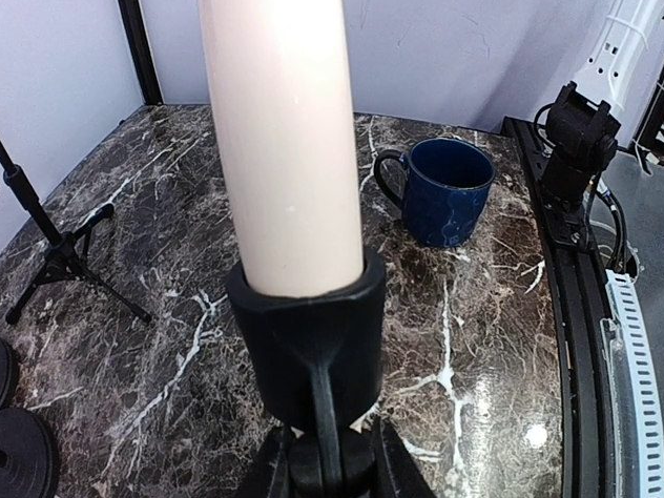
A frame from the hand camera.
Input: What's the range from the camera to the spot at pixel (x=192, y=297)?
Output: The distance from the camera to the spot at pixel (x=192, y=297) is 33.1cm.
Input: I need to know which of the spot at pixel (x=236, y=283) and the spot at pixel (x=564, y=367) is farther from the camera.
Output: As for the spot at pixel (x=236, y=283) and the spot at pixel (x=564, y=367), the farther away is the spot at pixel (x=564, y=367).
Input: Compute the depth of the spot at pixel (x=223, y=370) in camera coordinates.
Output: In camera coordinates, the spot at pixel (x=223, y=370) has a depth of 28.3cm.
Input: Tell me the distance from the viewpoint to the spot at pixel (x=607, y=77).
Output: The spot at pixel (x=607, y=77) appears at a camera distance of 27.9cm.
